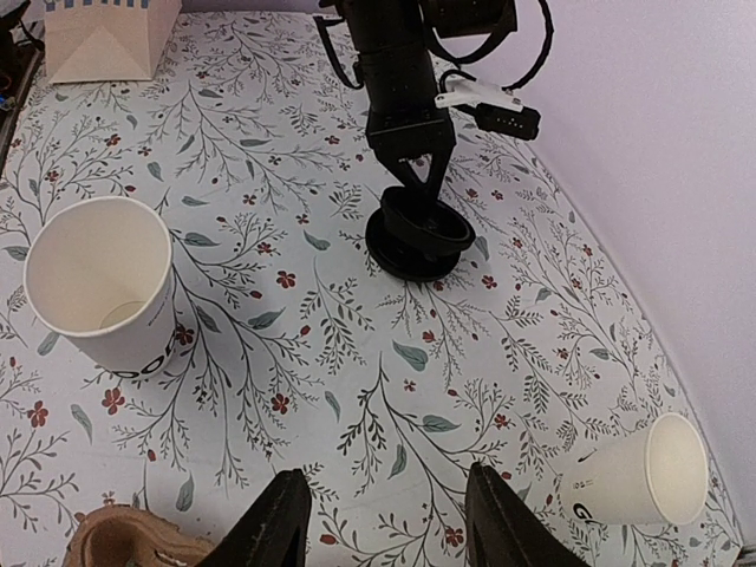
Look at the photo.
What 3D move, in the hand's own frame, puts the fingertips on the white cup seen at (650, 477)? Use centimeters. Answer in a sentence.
The TCP reaches the white cup seen at (650, 477) after a tool-frame translation of 17.9 cm right, 11.8 cm down and 6.5 cm forward.

